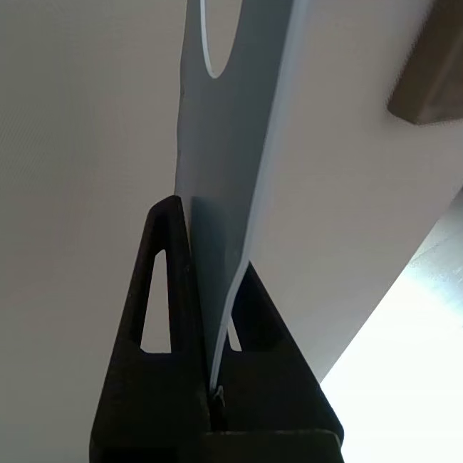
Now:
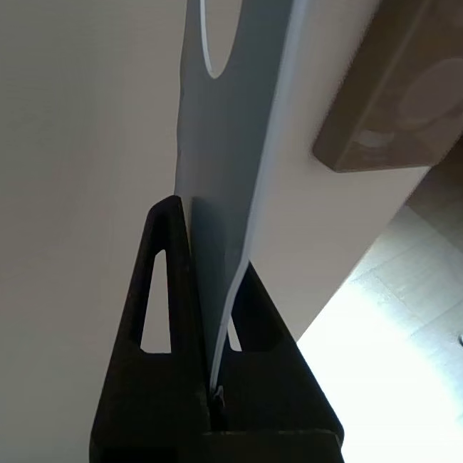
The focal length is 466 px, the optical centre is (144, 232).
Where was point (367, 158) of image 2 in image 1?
[450, 108]
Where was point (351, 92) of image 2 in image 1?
[433, 38]
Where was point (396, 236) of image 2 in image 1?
[450, 213]
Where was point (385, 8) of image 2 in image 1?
out of view
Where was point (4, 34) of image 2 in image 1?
out of view
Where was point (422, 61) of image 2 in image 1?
out of view
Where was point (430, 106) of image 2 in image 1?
out of view
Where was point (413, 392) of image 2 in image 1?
out of view
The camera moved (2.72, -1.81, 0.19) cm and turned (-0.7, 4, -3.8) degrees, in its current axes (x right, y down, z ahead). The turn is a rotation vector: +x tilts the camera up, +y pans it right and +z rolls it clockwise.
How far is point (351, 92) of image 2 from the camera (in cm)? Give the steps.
Same point in image 1: (433, 38)
Lens distortion: small
Without the rotation = (433, 38) rotated by (0.7, -4, 3.8) degrees = (403, 57)
Shift in x = 403 − 351 = 52 px
Pixels from centre = 403 − 144 = 259 px
Depth = (focal length × move right − pixels from centre × move ahead) ÷ shift = (466 × 2.72 − 259 × 0.19) ÷ 52 = (1267.52 − 49.21) ÷ 52 = 1218.31 ÷ 52 = 23.4 cm
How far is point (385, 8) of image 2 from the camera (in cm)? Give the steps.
Same point in image 1: out of view, so can't triangulate
Depth ≈ 19.7 cm
